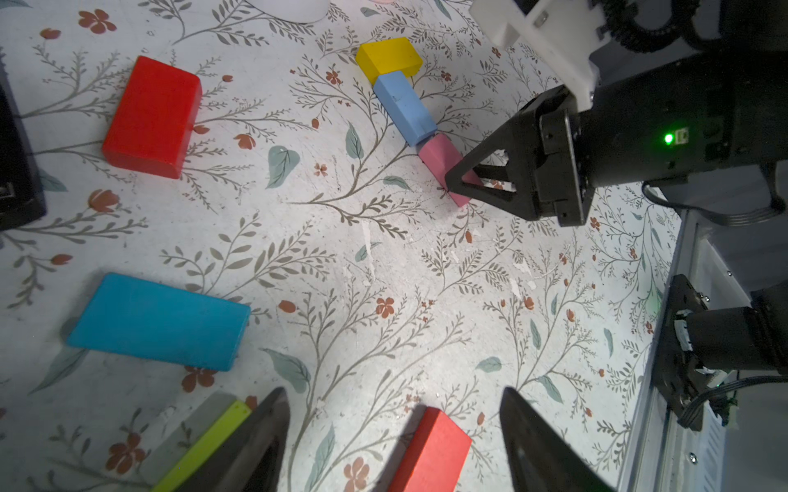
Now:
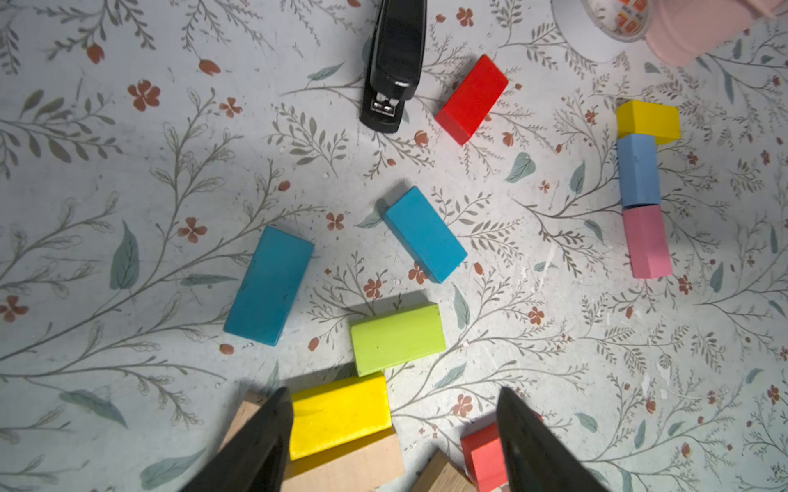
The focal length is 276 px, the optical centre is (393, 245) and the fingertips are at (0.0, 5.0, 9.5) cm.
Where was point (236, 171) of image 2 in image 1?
out of view
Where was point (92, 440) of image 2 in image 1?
out of view
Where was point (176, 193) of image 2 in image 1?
out of view
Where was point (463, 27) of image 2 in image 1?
[100, 35]
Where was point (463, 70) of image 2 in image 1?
[125, 88]
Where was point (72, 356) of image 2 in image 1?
out of view
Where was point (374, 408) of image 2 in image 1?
out of view
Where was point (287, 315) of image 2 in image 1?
out of view
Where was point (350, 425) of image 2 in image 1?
out of view
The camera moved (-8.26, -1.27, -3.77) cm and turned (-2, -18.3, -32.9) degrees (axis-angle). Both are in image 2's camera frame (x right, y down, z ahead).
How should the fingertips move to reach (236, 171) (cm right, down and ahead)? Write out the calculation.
Match in image 1: out of view, so can't triangulate
Depth by eye ≈ 17.2 cm
Right of the camera ≈ -9.8 cm
Down from the camera ≈ -4.3 cm
Offset = (right, down, depth) − fingertips = (-9.8, -4.3, 17.2) − (0.0, 5.0, 9.5) = (-9.8, -9.3, 7.7) cm
Would the fingertips close on that exact spot? no
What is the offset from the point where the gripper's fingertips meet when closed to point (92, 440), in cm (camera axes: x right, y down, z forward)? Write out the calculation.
Match in image 1: out of view, so can't triangulate
Depth by eye ≈ 14.3 cm
Right of the camera ≈ -15.7 cm
Down from the camera ≈ 9.5 cm
Offset = (right, down, depth) − fingertips = (-15.7, 9.5, 14.3) − (0.0, 5.0, 9.5) = (-15.7, 4.5, 4.8) cm
Would the fingertips close on that exact spot? no
